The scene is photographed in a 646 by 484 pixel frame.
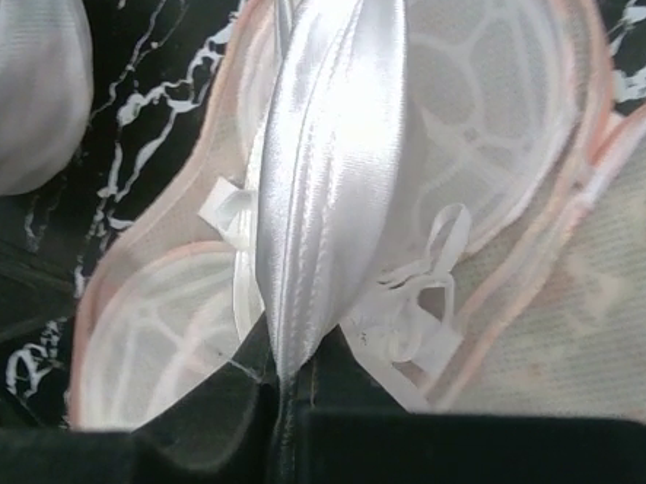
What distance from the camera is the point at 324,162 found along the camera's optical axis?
11.7 cm

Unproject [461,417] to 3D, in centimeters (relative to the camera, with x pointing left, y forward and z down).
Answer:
(-0.7, 3.4, 0.9)

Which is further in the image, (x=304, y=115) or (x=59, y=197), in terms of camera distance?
(x=59, y=197)

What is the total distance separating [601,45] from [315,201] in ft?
0.647

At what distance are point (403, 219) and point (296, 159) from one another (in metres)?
0.158

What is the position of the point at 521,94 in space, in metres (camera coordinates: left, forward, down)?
(-0.085, 0.269, -0.063)

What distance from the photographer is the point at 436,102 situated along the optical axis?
28.4 cm

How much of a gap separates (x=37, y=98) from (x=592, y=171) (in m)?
0.262

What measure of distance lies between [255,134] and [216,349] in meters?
0.107

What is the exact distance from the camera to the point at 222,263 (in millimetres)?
305

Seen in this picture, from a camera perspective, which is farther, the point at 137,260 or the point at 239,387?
the point at 137,260

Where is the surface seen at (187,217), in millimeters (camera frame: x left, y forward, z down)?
(68, 318, -12)

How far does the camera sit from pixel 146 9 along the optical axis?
35.6 cm

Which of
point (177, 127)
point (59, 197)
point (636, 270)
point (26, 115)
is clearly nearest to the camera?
point (636, 270)

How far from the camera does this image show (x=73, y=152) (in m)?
0.352

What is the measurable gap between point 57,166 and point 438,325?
227 mm

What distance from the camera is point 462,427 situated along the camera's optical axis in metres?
0.033

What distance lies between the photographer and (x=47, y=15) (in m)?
0.313

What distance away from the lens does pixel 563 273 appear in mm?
258

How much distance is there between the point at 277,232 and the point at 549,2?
20.9cm

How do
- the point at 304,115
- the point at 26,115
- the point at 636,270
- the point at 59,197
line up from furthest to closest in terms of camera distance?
1. the point at 59,197
2. the point at 26,115
3. the point at 636,270
4. the point at 304,115

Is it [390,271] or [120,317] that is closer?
[390,271]

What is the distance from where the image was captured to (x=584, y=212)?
0.256m
